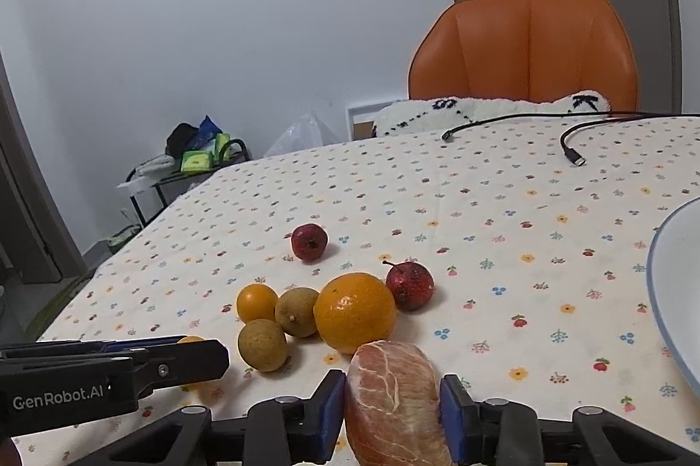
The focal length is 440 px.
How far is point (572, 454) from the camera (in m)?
0.085
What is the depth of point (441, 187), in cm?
34.8
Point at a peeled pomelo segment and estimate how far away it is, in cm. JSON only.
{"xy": [398, 417], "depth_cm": 11.7}
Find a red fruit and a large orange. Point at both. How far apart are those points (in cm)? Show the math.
Red fruit: at (410, 285), depth ≈ 21.9 cm
Large orange: at (354, 311), depth ≈ 18.9 cm
Gap in the image plane ≈ 2.8 cm
Depth gap = 21.9 − 18.9 = 3.0 cm
Straight-line distance = √(gap in the image plane² + depth gap²) = √(2.8² + 3.0²) = 4.1 cm
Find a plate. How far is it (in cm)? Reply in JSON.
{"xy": [673, 266], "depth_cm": 16.4}
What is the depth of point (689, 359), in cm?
12.4
